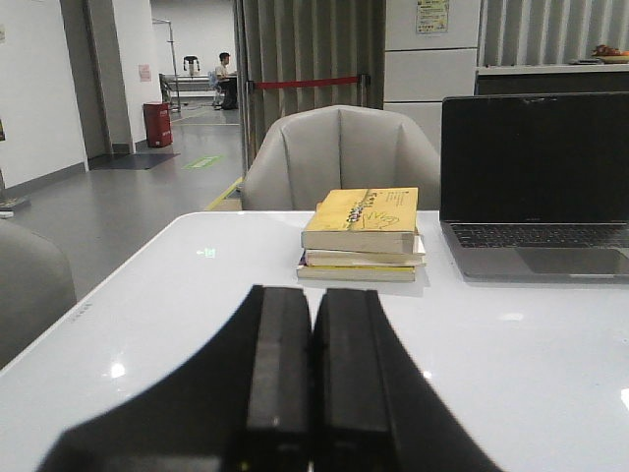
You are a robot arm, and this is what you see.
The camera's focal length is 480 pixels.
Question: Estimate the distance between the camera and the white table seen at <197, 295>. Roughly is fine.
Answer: 24 in.

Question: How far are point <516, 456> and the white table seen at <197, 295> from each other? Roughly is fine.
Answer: 15 in.

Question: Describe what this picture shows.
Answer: A black gripper reaches over a glossy white table holding a stack of books and an open laptop, with pale chairs around it and a person seated in the background.

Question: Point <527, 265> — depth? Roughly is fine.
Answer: 25 in.

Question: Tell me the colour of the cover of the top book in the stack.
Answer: The top book's cover is yellow.

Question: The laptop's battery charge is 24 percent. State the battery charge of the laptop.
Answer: 24 percent

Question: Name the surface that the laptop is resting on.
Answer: A glossy white table

